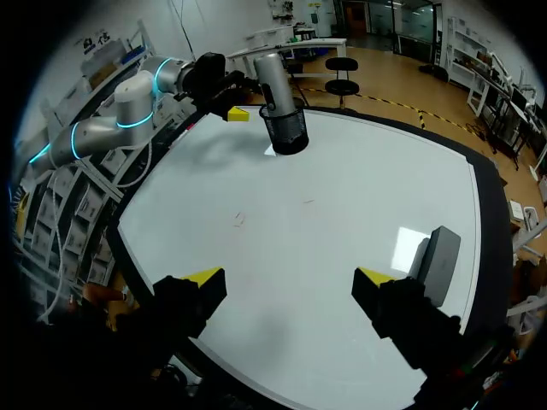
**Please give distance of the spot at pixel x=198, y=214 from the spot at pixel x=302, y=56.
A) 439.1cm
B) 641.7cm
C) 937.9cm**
A

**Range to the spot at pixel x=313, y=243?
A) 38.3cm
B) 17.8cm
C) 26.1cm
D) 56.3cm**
C

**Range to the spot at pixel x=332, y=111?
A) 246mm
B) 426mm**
B

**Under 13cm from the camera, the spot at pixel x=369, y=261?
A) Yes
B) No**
B

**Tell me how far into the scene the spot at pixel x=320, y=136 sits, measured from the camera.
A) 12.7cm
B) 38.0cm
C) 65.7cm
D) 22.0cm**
B

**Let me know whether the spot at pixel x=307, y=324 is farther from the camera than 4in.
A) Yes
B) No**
A

